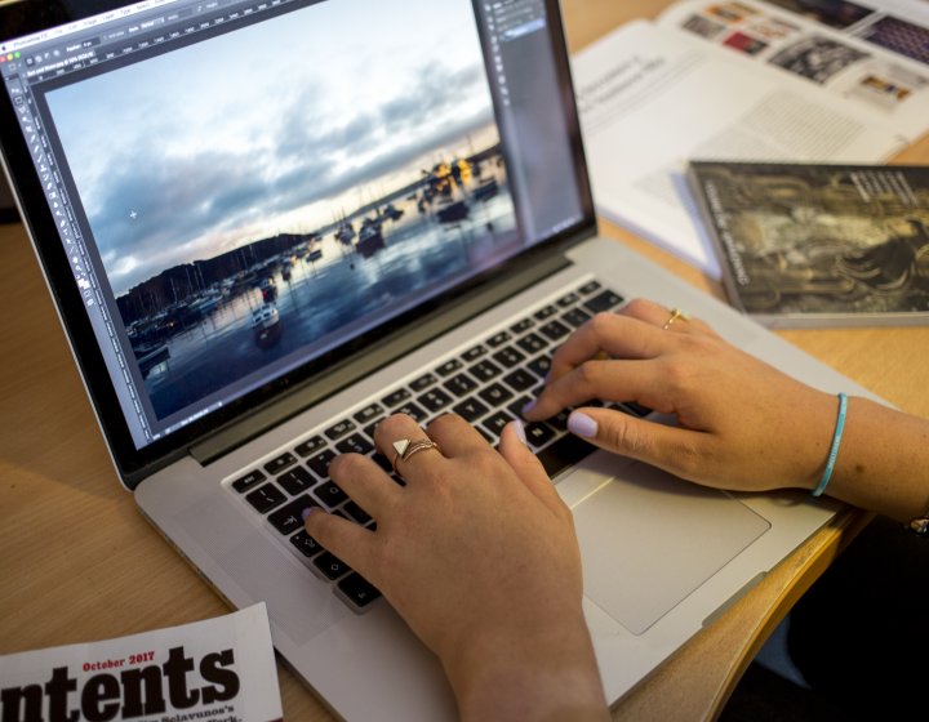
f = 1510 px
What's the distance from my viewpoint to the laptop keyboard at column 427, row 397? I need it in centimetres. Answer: 88.3
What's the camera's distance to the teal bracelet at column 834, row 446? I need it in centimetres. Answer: 82.2
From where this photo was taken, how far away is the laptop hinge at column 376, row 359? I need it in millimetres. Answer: 905
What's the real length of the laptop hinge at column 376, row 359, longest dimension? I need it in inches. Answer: 9.9
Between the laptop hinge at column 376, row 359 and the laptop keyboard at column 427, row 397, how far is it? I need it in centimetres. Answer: 4.5
